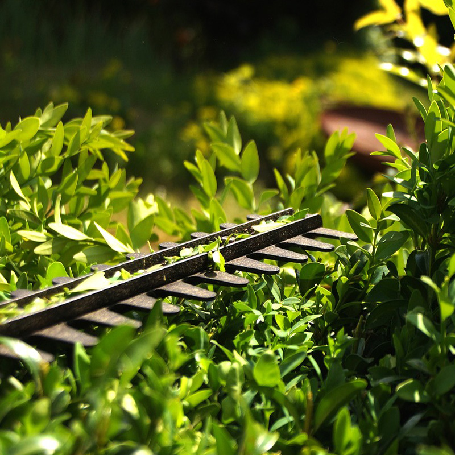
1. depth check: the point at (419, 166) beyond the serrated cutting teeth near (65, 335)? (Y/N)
Y
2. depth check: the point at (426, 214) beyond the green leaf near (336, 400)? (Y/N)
Y
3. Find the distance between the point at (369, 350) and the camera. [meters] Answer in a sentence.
In this image, the depth of the point at (369, 350) is roughly 0.409 meters.
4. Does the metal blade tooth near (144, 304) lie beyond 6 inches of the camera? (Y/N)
Y
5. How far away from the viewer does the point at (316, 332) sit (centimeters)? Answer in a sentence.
Seen from the camera, the point at (316, 332) lies at a depth of 41.0 centimeters.
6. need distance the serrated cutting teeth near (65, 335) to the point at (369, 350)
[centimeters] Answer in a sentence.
The Euclidean distance from the serrated cutting teeth near (65, 335) to the point at (369, 350) measures 14.6 centimeters.
